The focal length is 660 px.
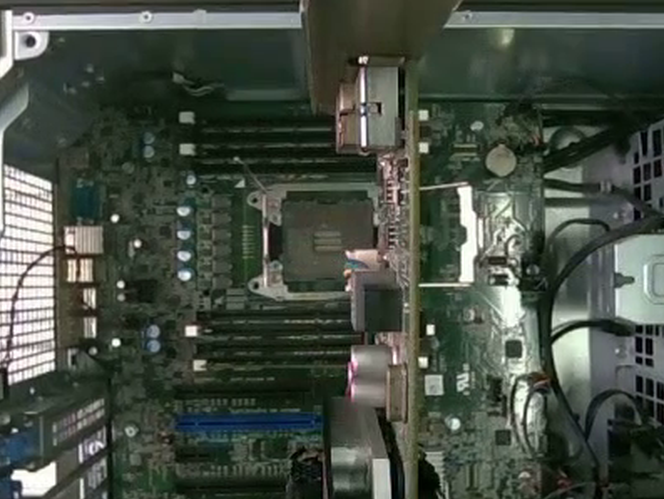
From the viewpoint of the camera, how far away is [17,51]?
11.20 inches

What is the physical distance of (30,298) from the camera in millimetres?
352

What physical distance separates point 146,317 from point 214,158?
0.112m

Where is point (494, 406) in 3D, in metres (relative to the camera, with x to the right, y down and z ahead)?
(0.106, 0.103, 0.426)

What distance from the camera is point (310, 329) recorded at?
0.425 metres

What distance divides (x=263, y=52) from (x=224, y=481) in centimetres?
26.6

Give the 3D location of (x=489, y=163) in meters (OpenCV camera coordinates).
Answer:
(0.102, -0.055, 0.430)

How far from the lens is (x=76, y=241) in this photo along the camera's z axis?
1.302 ft

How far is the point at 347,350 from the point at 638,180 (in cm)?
22.2

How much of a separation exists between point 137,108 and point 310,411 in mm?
226

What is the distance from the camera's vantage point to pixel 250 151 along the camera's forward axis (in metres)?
0.430

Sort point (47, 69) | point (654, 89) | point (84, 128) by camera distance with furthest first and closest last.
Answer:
point (654, 89), point (84, 128), point (47, 69)

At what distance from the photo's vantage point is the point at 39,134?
1.109 ft

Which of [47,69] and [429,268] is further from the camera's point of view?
[429,268]

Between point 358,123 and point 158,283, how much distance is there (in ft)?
1.078

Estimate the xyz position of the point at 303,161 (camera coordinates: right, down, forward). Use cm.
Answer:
(-1.8, -5.6, 43.1)

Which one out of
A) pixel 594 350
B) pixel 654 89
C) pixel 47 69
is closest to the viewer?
pixel 47 69

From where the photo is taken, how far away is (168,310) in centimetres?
42.6

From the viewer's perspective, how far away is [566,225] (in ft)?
1.299

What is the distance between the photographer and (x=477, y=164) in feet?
1.426

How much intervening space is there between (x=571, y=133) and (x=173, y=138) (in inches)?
10.48

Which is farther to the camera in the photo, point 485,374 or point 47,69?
point 485,374
